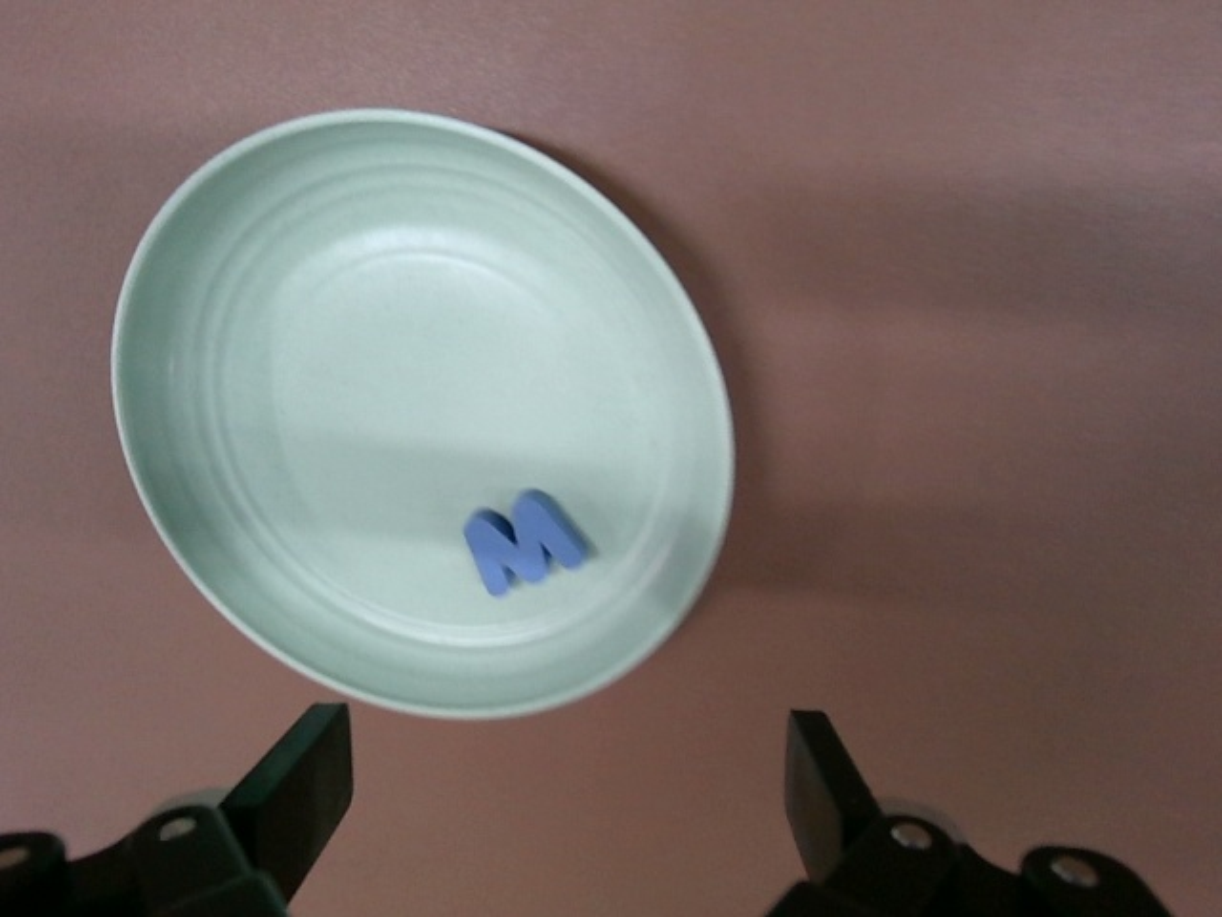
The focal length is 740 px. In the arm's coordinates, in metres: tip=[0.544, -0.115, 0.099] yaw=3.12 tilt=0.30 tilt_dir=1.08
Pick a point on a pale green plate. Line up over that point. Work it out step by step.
Pale green plate: pixel (388, 325)
Spot straight below the gripper: (623, 552)
Error right in the picture ~ -0.076 m
Error up in the picture ~ 0.077 m
Picture right, in the arm's axes = (cos(yaw), sin(yaw)) = (cos(3.12), sin(3.12)) = (-1.000, 0.022)
Picture up, in the arm's axes = (-sin(yaw), cos(yaw)) = (-0.022, -1.000)
Move = error right * picture right + error up * picture up = -0.076 * (-1.000, 0.022) + 0.077 * (-0.022, -1.000) = (0.074, -0.079) m
Goal = tip + move = (0.544, -0.115) + (0.074, -0.079) = (0.618, -0.194) m
Length of the move = sqrt(0.074**2 + (-0.079)**2) = 0.108 m
Already lined up (within 0.02 m)? 0.108 >= 0.02, so no
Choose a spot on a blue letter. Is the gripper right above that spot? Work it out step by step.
Blue letter: pixel (506, 553)
Spot straight below the gripper: (623, 552)
Error right in the picture ~ -0.040 m
Error up in the picture ~ 0.000 m
Picture right, in the arm's axes = (cos(yaw), sin(yaw)) = (cos(3.12), sin(3.12)) = (-1.000, 0.022)
Picture up, in the arm's axes = (-sin(yaw), cos(yaw)) = (-0.022, -1.000)
Move = error right * picture right + error up * picture up = -0.040 * (-1.000, 0.022) + 0.000 * (-0.022, -1.000) = (0.040, -0.001) m
Goal = tip + move = (0.544, -0.115) + (0.040, -0.001) = (0.584, -0.116) m
Length of the move = sqrt(0.040**2 + (-0.001)**2) = 0.040 m
Lined up (within 0.02 m)? 0.040 >= 0.02, so no
